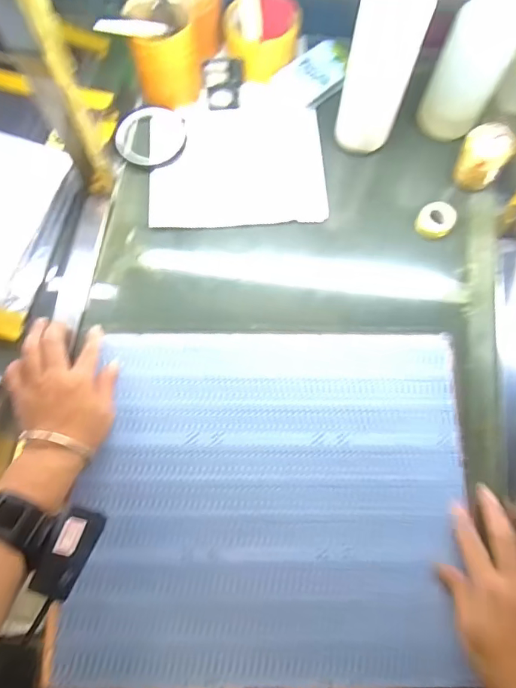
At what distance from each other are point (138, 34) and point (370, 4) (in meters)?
0.26

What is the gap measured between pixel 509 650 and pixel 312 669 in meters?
0.17

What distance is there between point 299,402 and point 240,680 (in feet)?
0.87

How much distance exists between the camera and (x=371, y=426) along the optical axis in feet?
1.62

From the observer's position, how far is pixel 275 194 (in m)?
0.60

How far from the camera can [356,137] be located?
593mm

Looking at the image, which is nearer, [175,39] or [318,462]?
[318,462]

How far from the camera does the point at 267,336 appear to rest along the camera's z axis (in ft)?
1.73

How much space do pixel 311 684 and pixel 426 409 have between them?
284mm

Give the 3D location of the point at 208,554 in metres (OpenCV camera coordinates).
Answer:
(-0.049, 0.206, 0.456)

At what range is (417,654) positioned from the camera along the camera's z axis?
423 millimetres

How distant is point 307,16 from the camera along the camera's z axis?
0.63 meters

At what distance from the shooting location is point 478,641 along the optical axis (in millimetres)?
383

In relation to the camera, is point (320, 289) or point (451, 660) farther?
point (320, 289)

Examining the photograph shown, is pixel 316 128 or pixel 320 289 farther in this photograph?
pixel 316 128

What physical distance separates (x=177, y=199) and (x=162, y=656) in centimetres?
49.4

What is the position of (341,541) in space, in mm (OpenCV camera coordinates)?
(82, 195, 460)

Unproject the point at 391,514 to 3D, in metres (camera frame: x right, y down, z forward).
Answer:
(0.132, 0.168, 0.461)

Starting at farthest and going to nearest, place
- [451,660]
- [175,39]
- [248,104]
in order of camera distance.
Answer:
[248,104]
[175,39]
[451,660]

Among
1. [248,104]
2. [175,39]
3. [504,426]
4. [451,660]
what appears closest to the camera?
[451,660]

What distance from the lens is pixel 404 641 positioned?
16.84 inches

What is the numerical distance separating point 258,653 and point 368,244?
17.53 inches

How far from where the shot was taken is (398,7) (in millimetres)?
471
